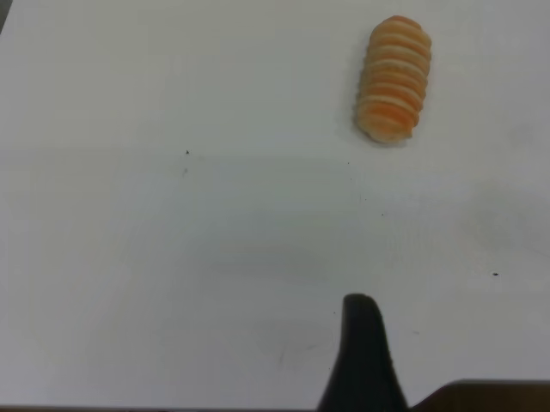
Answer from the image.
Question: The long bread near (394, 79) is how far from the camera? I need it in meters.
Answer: About 0.496 m

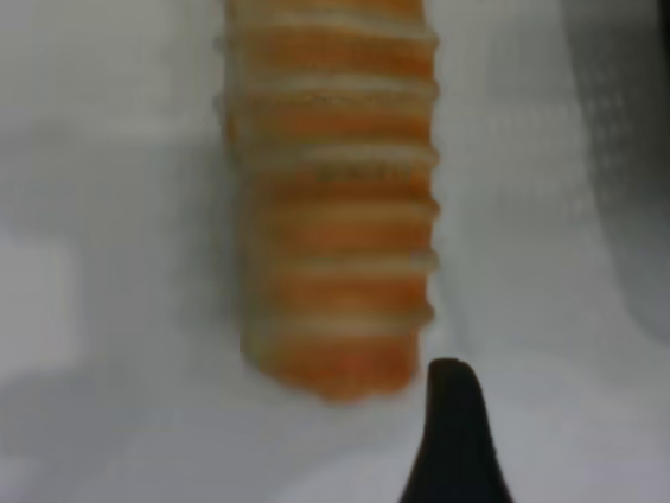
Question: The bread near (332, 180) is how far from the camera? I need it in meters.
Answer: About 0.207 m

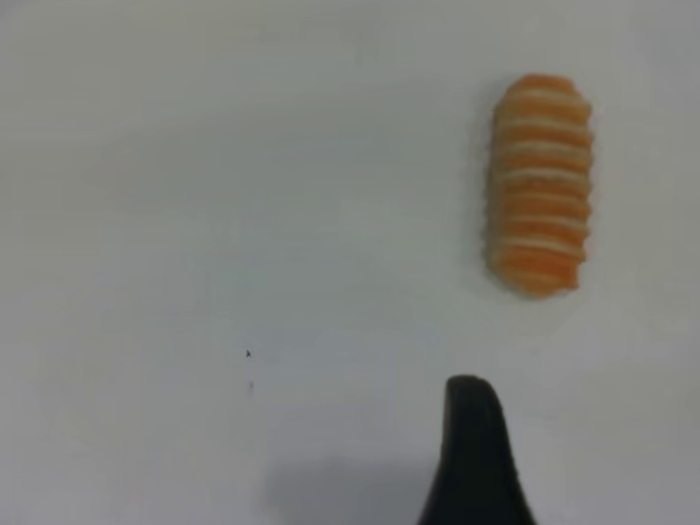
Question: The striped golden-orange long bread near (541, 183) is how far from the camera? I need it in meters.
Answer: About 0.468 m

